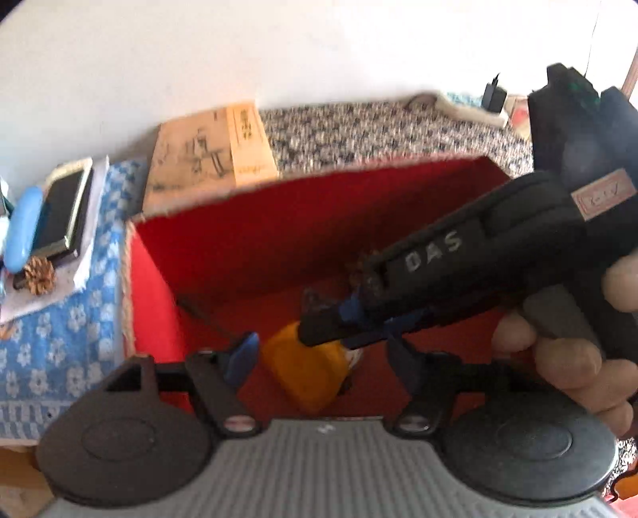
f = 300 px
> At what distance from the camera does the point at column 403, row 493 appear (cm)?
Approximately 3.9 cm.
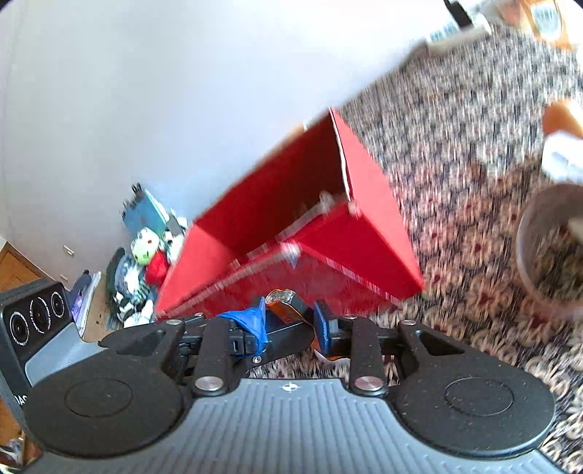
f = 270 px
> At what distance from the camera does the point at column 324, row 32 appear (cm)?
Approximately 50.4 cm.
